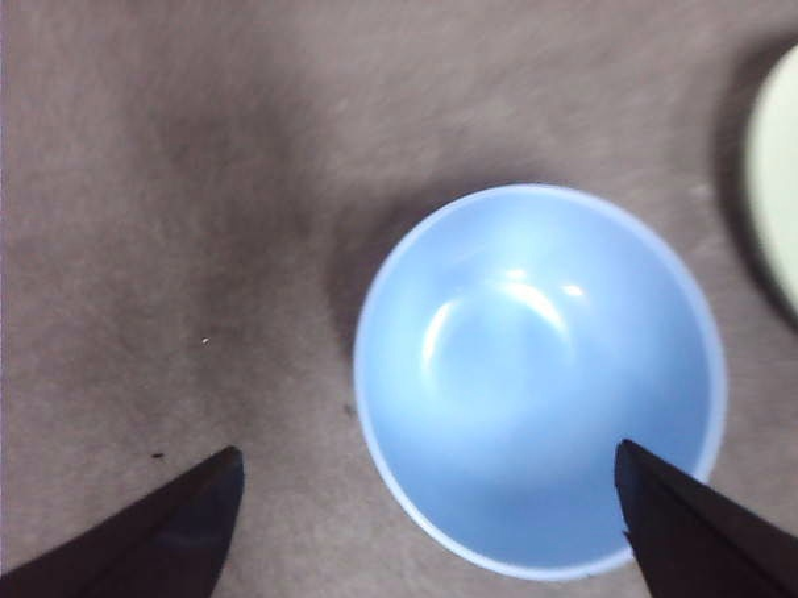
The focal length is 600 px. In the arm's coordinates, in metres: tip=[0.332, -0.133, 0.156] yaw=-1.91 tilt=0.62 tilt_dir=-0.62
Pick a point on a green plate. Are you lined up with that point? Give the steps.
Green plate: pixel (794, 141)
Going straight down, the gripper lands at: (391, 459)
Gap right in the picture ≈ 0.213 m
Gap up in the picture ≈ 0.157 m
Picture right, in the arm's axes = (cos(yaw), sin(yaw)) = (cos(-1.91), sin(-1.91)) = (-0.333, -0.943)
Picture up, in the arm's axes = (-sin(yaw), cos(yaw)) = (0.943, -0.333)
Move = gap right × picture right + gap up × picture up = 0.213 × (-0.333, -0.943) + 0.157 × (0.943, -0.333) = (0.077, -0.253) m
Target = tip + move = (0.332, -0.133) + (0.077, -0.253) = (0.409, -0.386) m
Length of the move = √(0.077² + (-0.253)²) = 0.264 m
Lined up (within 0.02 m)? 0.264 ≥ 0.02, so no
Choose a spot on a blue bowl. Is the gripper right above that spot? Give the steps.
Blue bowl: pixel (536, 332)
Going straight down, the gripper lands at: (391, 459)
Gap right in the picture ≈ 0.068 m
Gap up in the picture ≈ 0.053 m
Picture right, in the arm's axes = (cos(yaw), sin(yaw)) = (cos(-1.91), sin(-1.91)) = (-0.333, -0.943)
Picture up, in the arm's axes = (-sin(yaw), cos(yaw)) = (0.943, -0.333)
Move = gap right × picture right + gap up × picture up = 0.068 × (-0.333, -0.943) + 0.053 × (0.943, -0.333) = (0.027, -0.082) m
Target = tip + move = (0.332, -0.133) + (0.027, -0.082) = (0.359, -0.215) m
Length of the move = √(0.027² + (-0.082)²) = 0.086 m
Lined up (within 0.02 m)? 0.086 ≥ 0.02, so no
